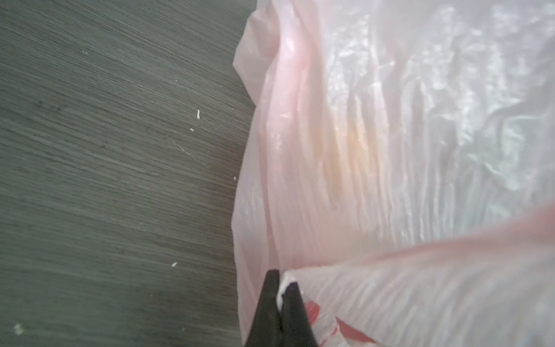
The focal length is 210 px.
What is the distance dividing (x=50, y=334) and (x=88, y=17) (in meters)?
0.233

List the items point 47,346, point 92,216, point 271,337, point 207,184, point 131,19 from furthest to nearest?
1. point 131,19
2. point 207,184
3. point 92,216
4. point 47,346
5. point 271,337

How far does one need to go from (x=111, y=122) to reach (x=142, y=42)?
0.095 meters

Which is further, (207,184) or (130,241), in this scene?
(207,184)

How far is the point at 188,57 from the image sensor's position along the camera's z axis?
22.0 centimetres

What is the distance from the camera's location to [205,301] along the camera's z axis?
0.140 metres

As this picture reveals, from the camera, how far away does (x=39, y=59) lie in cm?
15.5

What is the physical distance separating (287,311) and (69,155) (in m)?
0.166

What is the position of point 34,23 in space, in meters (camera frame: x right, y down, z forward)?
(-0.197, -0.113, 0.164)

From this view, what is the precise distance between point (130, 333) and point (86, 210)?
72 millimetres

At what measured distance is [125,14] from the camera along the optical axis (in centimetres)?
20.8

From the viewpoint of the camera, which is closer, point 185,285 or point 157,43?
point 185,285

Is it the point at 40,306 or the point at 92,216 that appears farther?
the point at 92,216

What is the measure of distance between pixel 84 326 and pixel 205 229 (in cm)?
7.5

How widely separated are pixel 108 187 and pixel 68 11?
16.7 centimetres

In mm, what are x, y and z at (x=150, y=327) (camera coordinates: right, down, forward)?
(-72, 81, 124)

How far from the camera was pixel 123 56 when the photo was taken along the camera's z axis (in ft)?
0.615

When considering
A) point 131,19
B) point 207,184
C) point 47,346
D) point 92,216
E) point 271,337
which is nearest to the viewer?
point 271,337

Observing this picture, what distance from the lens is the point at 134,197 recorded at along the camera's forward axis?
146mm

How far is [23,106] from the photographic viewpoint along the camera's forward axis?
139mm

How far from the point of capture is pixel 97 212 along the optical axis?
13.4cm

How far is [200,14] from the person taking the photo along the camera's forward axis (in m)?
0.259

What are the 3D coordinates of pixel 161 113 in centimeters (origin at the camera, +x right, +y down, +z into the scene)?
(-10.0, -4.9, 18.2)
